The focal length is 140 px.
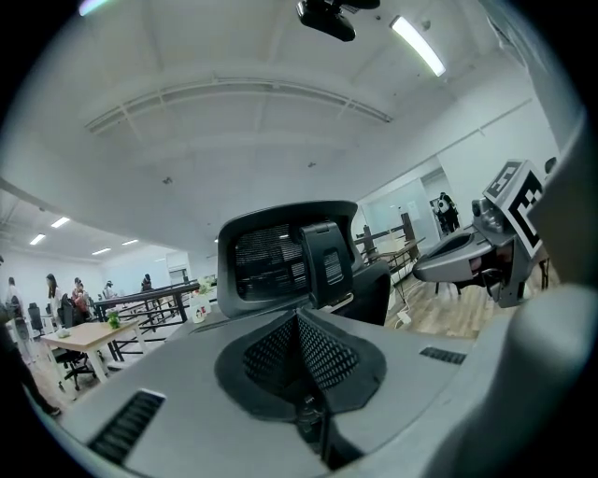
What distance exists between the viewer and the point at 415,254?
264.8 centimetres

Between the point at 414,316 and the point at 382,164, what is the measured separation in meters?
3.130

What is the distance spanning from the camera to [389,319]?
1.365 meters

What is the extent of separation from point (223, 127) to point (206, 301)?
268.3 cm

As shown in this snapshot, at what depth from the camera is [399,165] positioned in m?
2.500

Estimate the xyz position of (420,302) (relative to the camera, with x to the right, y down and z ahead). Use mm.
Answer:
(1555, 829, 1388)

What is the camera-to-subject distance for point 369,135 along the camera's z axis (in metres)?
2.798

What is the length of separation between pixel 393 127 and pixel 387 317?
3668 millimetres

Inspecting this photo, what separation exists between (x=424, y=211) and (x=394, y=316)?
381.7 centimetres

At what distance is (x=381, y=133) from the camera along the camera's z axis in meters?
2.539

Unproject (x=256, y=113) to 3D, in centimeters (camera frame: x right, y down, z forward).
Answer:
(-72.0, -213.2, 187.1)

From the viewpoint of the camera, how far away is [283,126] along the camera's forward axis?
7.476 ft

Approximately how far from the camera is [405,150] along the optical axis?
2.287 m

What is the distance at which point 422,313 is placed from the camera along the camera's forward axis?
1.188m

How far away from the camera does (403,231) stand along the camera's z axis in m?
2.731

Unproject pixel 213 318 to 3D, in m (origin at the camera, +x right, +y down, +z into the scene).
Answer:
(-0.624, 0.588, 0.857)
